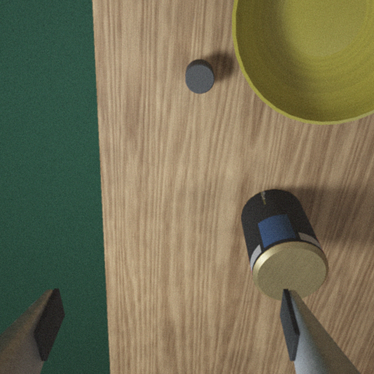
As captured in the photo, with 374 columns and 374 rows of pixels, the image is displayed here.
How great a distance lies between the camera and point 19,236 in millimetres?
1512

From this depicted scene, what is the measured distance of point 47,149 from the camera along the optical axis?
1.338 metres

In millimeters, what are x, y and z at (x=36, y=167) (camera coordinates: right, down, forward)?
(-519, -66, 1372)

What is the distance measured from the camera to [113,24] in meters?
0.369

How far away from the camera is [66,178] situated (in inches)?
54.72

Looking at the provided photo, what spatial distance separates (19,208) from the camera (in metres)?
1.452

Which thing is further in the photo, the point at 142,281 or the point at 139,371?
the point at 139,371

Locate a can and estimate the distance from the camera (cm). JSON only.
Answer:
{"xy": [282, 245], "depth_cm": 35.7}

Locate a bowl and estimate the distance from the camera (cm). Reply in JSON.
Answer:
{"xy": [335, 52], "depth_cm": 37.3}

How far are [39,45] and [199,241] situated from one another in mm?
959

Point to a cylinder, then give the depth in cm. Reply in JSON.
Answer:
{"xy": [199, 76], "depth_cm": 36.5}

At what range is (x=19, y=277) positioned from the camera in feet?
5.279

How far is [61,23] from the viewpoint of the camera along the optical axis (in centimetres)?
114.7

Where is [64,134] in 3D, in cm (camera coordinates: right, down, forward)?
(-40.6, -17.3, 131.2)

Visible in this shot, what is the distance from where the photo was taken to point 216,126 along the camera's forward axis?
0.415 meters

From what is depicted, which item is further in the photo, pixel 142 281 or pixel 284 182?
pixel 142 281

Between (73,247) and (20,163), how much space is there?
0.380 metres

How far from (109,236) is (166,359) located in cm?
23.6

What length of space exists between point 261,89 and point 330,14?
9.7cm
